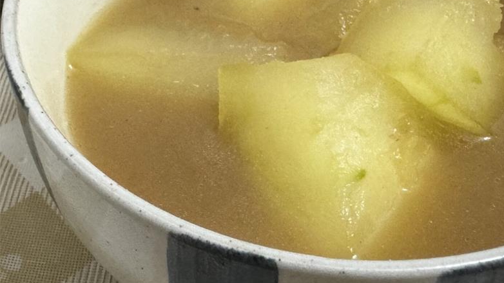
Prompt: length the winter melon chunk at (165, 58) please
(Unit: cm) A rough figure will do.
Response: That's around 5 cm.

